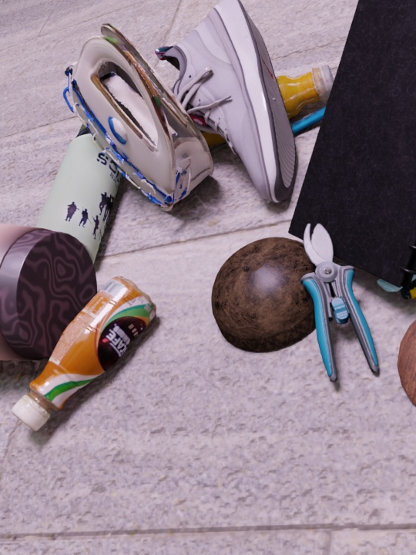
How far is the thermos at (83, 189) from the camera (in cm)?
88.0
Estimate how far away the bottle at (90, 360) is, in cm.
69.3
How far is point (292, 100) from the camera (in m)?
0.842
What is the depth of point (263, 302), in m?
0.636
